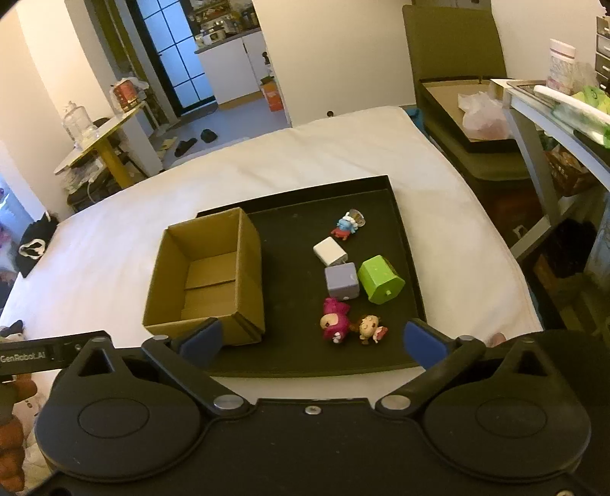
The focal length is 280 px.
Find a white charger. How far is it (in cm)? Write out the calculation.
Position in the image: (330, 251)
Endpoints: (321, 261), (339, 245)
Size in pixels = √((339 - 321)² + (261 - 245)²) = 24 px
Physical size ≈ 3.8 cm
Depth = focal length · physical size / size in pixels = 280 · 3.8 / 24 = 44.3 cm
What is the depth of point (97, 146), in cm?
95.8
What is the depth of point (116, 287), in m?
0.560
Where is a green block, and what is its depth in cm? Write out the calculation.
Position in the image: (379, 281)
Endpoints: (370, 258), (391, 299)
Size in pixels = √((391 - 370)² + (299 - 258)²) = 46 px
Physical size ≈ 6.6 cm
Depth = focal length · physical size / size in pixels = 280 · 6.6 / 46 = 40.2 cm
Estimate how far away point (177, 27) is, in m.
2.136
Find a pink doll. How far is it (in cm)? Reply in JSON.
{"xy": [334, 321], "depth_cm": 36.1}
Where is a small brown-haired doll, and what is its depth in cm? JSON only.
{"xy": [370, 327], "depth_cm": 35.0}
